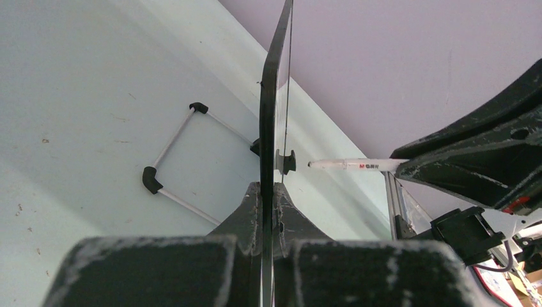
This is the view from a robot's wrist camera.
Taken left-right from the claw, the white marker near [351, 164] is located 7 centimetres right.
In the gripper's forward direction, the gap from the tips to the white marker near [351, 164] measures 6 centimetres.
